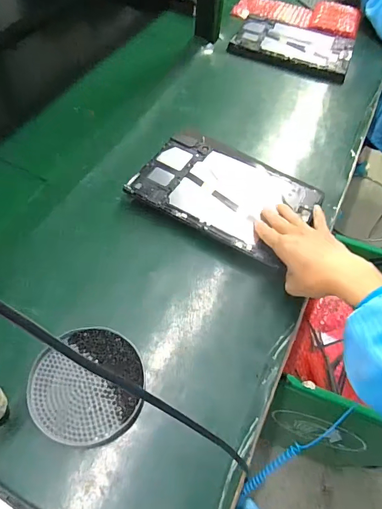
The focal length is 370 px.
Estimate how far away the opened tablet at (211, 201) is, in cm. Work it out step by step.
Edge pixels: (159, 150), (309, 222)
Physical size ≈ 23.5 cm
Size in pixels = sqrt((309 - 159)^2 + (222 - 150)^2) = 166 px
Distance from the camera = focal length * physical size / size in pixels = 370 * 23.5 / 166 = 52.4 cm
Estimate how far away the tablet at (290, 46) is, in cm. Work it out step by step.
Edge pixels: (233, 36), (349, 64)
Physical size ≈ 24.9 cm
Size in pixels = sqrt((349 - 233)^2 + (64 - 36)^2) = 119 px
Distance from the camera = focal length * physical size / size in pixels = 370 * 24.9 / 119 = 77.4 cm
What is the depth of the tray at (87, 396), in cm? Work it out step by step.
Edge pixels: (87, 327), (87, 447)
Physical size ≈ 12.4 cm
Size in pixels = 447 - 327 = 120 px
Distance from the camera = focal length * physical size / size in pixels = 370 * 12.4 / 120 = 38.2 cm
